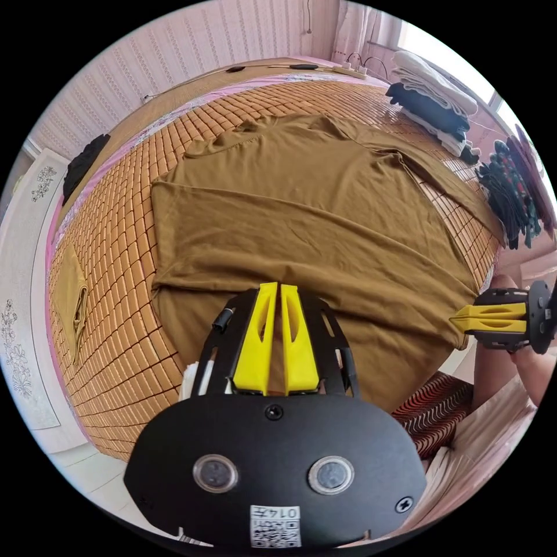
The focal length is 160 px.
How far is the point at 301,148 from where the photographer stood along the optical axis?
23.6cm

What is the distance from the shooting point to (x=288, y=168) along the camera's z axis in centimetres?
22.8

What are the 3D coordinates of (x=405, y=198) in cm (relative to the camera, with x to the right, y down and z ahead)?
(21.5, -14.7, 20.8)

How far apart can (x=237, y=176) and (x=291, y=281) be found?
0.645 ft

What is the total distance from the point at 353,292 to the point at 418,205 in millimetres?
212

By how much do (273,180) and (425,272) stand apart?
27.2 centimetres

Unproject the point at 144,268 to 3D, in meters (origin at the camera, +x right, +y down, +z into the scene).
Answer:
(-0.223, -0.026, 0.211)

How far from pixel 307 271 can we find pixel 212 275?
0.12 m

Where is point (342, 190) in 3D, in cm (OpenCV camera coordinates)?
(9.5, -14.3, 21.6)

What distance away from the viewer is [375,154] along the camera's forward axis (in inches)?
8.86

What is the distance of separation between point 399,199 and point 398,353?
24.1 centimetres

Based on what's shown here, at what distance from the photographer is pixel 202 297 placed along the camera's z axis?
0.20 metres

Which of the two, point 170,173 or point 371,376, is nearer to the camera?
point 371,376

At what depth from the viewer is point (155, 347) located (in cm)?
19.0

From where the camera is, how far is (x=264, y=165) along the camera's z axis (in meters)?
0.23

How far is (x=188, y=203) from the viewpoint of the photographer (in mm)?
223

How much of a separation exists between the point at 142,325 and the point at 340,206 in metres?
0.35

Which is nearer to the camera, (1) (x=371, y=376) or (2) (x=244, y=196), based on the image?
(1) (x=371, y=376)

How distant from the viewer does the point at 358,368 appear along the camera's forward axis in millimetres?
176

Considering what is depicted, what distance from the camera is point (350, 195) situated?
0.703 ft
